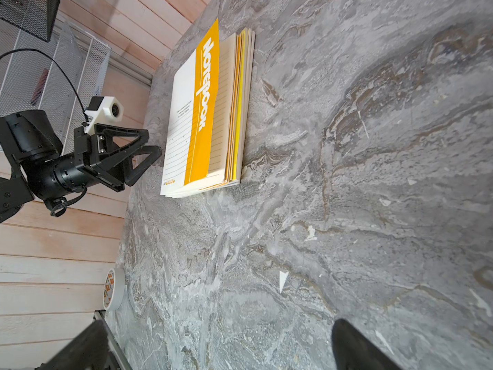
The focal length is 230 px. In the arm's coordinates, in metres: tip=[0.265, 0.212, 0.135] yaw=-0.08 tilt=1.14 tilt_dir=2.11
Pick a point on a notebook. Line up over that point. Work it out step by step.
Notebook: pixel (212, 79)
Spot straight below the gripper: (358, 320)
Error right in the picture ≈ -0.121 m
Error up in the picture ≈ 0.282 m
Picture right, in the arm's axes = (cos(yaw), sin(yaw)) = (cos(-0.08), sin(-0.08)) = (0.997, -0.080)
Picture up, in the arm's axes = (-sin(yaw), cos(yaw)) = (0.080, 0.997)
Move = error right × picture right + error up × picture up = -0.121 × (0.997, -0.080) + 0.282 × (0.080, 0.997) = (-0.098, 0.291) m
Goal = tip + move = (0.265, 0.212) + (-0.098, 0.291) = (0.167, 0.503) m
Distance to move = √((-0.098)² + 0.291²) = 0.307 m
Lined up before the move (within 0.02 m)? 0.307 ≥ 0.02, so no
